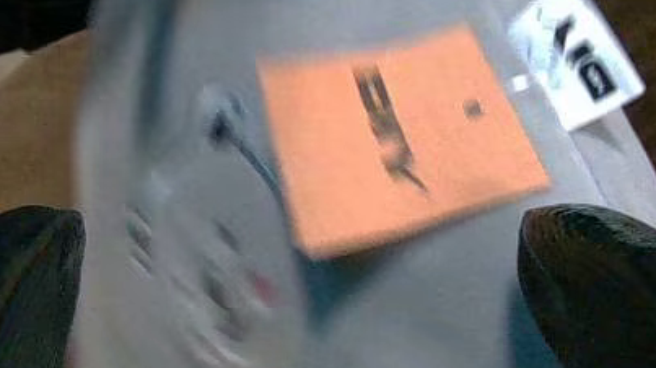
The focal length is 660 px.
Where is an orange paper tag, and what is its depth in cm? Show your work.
Position in the image: (402, 137)
Endpoints: (280, 164), (513, 110)
Apparent size = sqrt((513 - 280)^2 + (164 - 110)^2) = 239 px
Actual size: about 4.8 cm
Depth = focal length * actual size / apparent size = 660 * 4.8 / 239 = 13.3 cm
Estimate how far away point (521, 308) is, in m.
0.11
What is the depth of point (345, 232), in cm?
12.6
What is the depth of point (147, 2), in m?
0.20
